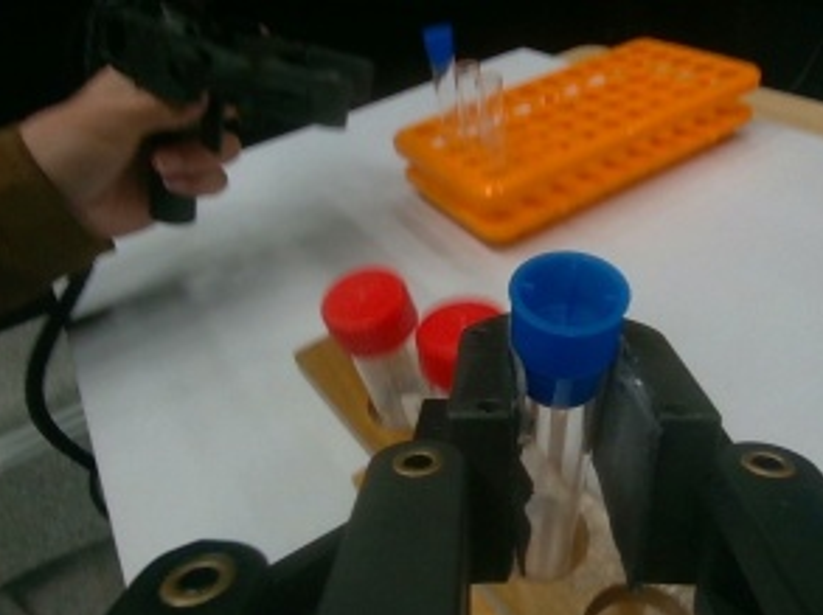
Q: Which horizontal direction in the frame leads the blue cap at (x=436, y=35) to the orange rack at (x=622, y=113)?
A: right
Q: From the red cap at (x=372, y=315), which vertical direction in the image leads to the blue cap at (x=436, y=35)? Say up or down.
A: up
Q: The orange rack at (x=622, y=113) is where the red cap at (x=372, y=315) has to end up. Which way does it move, left or right?
A: right
Q: Would the robot find the red cap at (x=372, y=315) too wide for its fingers, which open to 40 millimeters?
A: no
Q: Is the red cap at (x=372, y=315) farther from the camera or closer to it than the orange rack at (x=622, y=113)?
A: closer
Q: Using the red cap at (x=372, y=315) as the baseline, is the blue cap at (x=436, y=35) closer to the camera or farther from it?
A: farther
Q: Picture-wise, does getting the orange rack at (x=622, y=113) to the red cap at (x=372, y=315) require moving it down or up?
A: down
